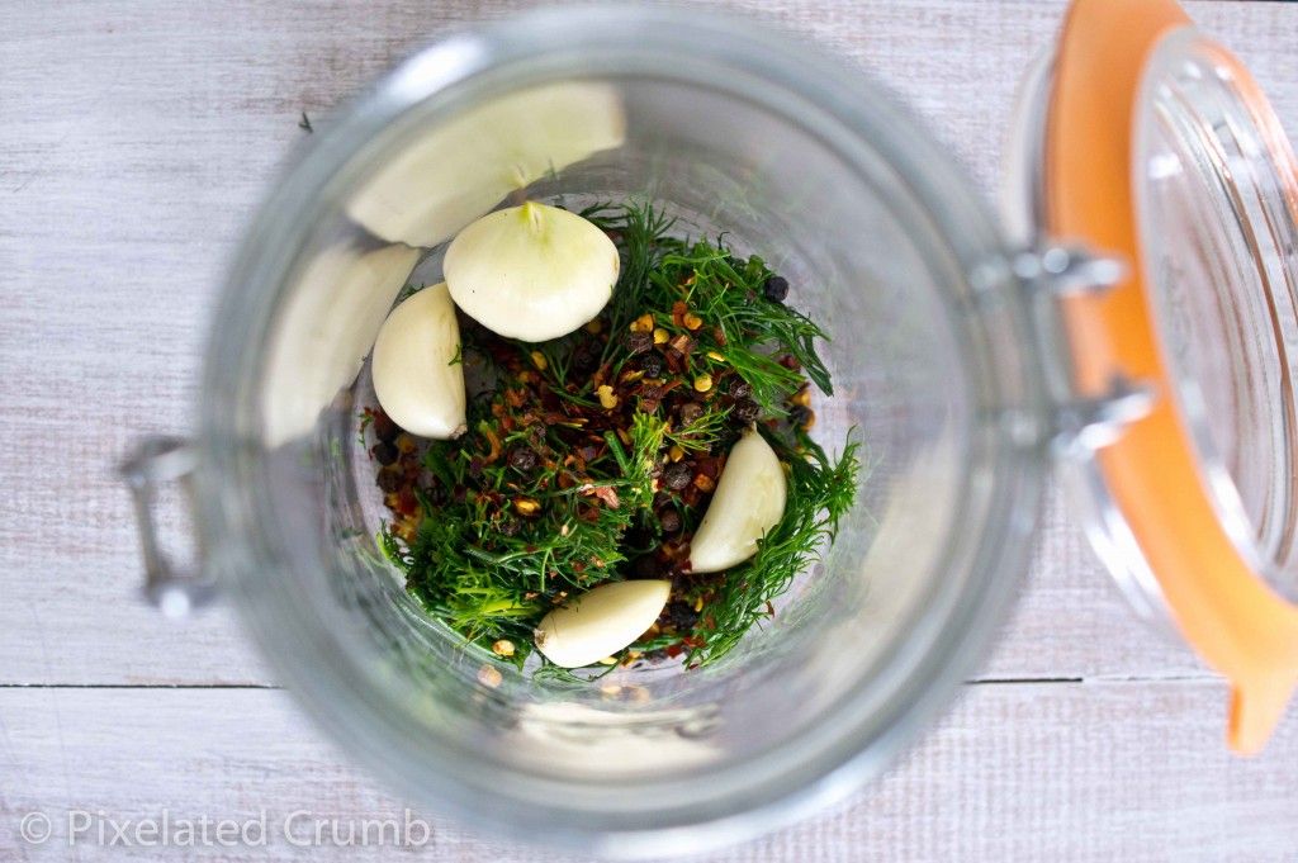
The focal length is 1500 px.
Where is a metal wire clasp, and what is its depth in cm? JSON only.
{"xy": [1047, 327], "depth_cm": 20.6}
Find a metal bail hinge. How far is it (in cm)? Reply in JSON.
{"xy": [143, 496], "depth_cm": 21.9}
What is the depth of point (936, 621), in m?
0.220
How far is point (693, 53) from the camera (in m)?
0.215
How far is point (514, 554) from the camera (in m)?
0.253
